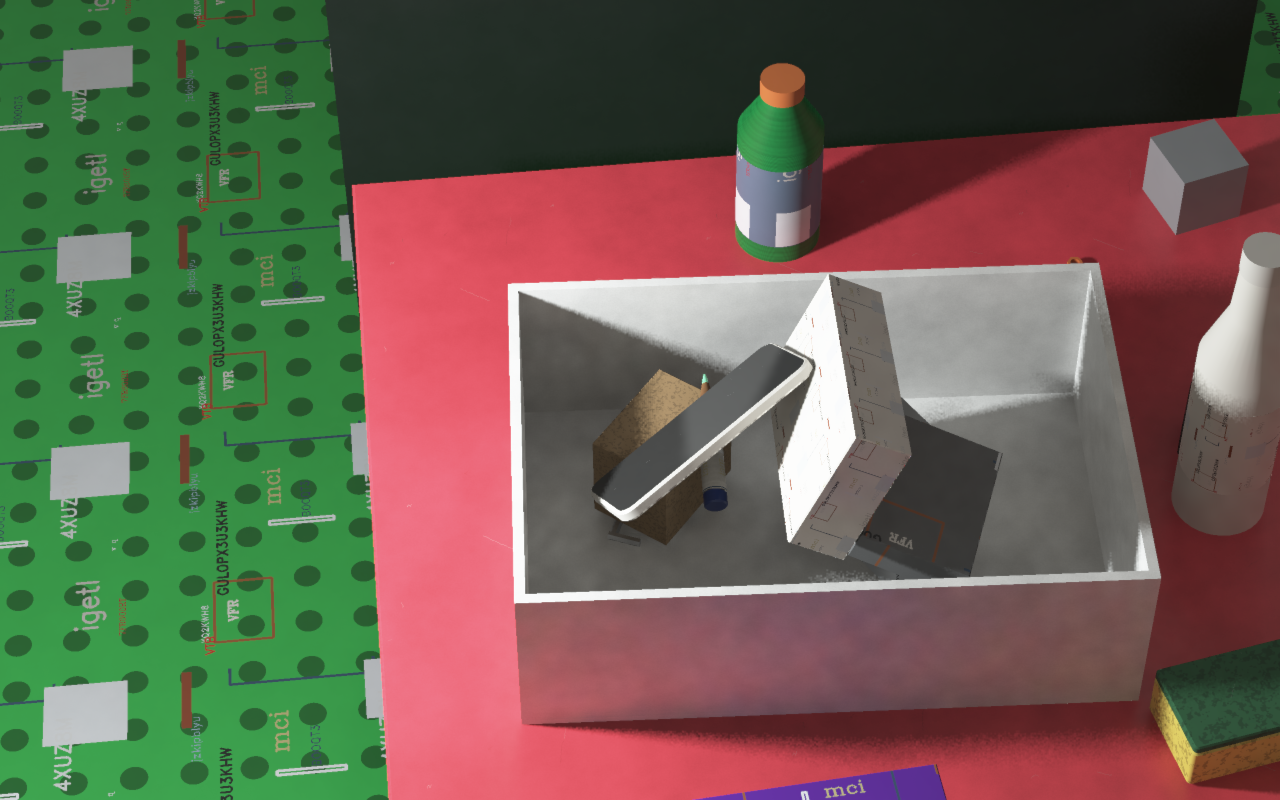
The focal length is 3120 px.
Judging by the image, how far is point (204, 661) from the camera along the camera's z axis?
9.082ft

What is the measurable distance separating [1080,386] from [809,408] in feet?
0.84

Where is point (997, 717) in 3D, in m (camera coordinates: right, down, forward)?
(0.219, 0.195, 1.911)

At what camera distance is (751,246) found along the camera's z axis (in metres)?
2.17

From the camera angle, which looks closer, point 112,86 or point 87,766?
point 87,766

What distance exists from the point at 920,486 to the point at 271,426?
1184mm

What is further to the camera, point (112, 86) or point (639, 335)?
point (112, 86)

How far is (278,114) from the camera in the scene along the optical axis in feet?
10.64

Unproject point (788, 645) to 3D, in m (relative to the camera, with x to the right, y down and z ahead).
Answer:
(0.089, 0.147, 1.863)

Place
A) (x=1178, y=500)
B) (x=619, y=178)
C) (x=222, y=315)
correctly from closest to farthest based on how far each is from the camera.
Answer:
(x=1178, y=500), (x=619, y=178), (x=222, y=315)

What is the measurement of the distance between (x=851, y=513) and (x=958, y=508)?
0.09m

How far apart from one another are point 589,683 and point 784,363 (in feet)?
0.75

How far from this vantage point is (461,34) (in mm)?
2327

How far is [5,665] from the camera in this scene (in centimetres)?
276.7

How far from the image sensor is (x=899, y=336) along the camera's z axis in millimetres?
2038

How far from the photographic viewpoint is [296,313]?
3.05 meters

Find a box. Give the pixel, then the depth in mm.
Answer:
[839,420], 1830 mm

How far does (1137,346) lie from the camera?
2118 mm
